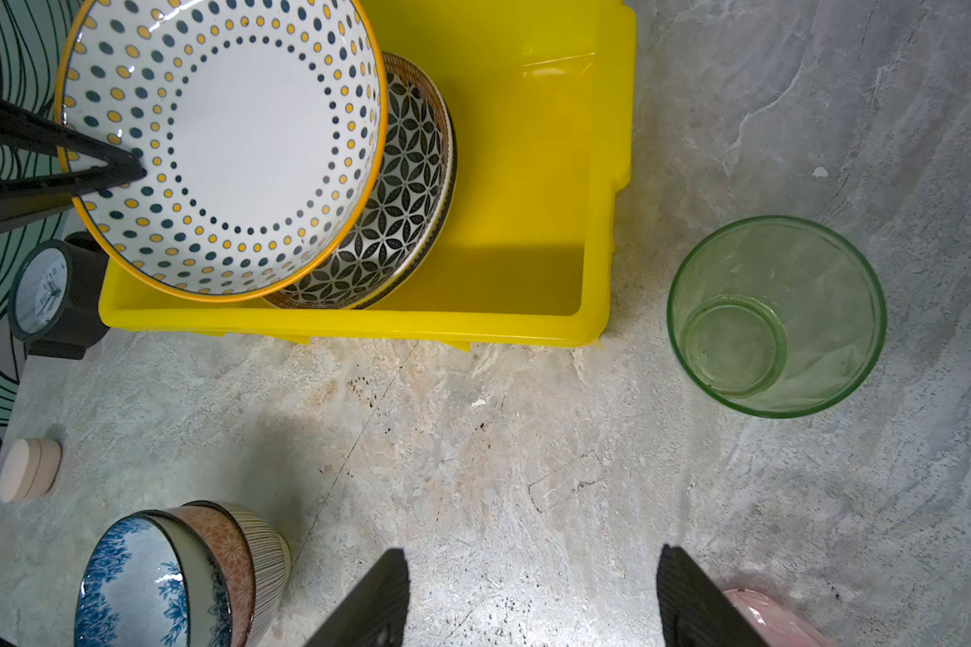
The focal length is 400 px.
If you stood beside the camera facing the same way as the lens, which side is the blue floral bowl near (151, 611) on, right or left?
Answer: left
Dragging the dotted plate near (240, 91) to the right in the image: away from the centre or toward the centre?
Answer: toward the centre
